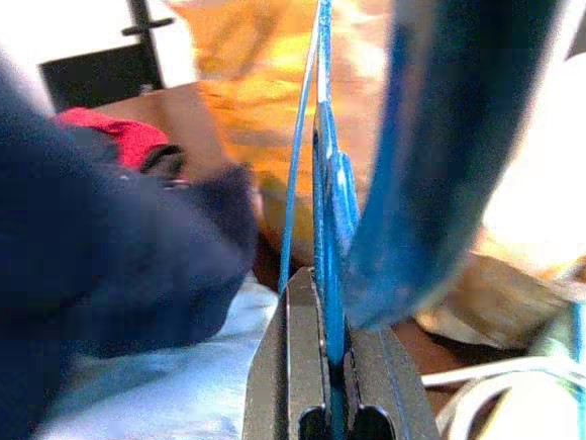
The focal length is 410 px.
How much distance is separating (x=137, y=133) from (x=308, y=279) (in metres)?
0.413

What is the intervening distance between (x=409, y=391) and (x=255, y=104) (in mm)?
239

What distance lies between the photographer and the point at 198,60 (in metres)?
0.265

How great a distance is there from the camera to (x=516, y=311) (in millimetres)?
282

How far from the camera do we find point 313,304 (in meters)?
0.084

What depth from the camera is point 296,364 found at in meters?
0.071

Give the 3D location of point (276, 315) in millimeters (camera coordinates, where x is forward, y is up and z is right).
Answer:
(83, -20, -3)

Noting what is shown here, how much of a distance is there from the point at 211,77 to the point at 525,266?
0.773 ft

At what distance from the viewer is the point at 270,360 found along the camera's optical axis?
0.073m

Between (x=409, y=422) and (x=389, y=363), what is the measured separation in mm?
11

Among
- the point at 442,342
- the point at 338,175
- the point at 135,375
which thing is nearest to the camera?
the point at 338,175

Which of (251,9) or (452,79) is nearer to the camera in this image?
(452,79)

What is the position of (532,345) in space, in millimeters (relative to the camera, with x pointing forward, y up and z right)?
(303, -94, 180)

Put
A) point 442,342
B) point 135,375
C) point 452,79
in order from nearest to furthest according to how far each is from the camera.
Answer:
point 452,79
point 135,375
point 442,342

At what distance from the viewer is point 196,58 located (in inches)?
10.37

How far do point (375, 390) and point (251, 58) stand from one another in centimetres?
24.0

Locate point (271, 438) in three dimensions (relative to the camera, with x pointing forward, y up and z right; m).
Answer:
(0.061, -0.033, -0.003)

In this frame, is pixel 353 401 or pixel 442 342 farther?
pixel 442 342

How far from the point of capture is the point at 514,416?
25.0 centimetres

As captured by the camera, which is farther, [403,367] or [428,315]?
[428,315]

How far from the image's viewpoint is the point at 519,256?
249 millimetres

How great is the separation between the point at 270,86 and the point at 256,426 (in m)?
0.241

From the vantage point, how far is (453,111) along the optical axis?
6.2 centimetres
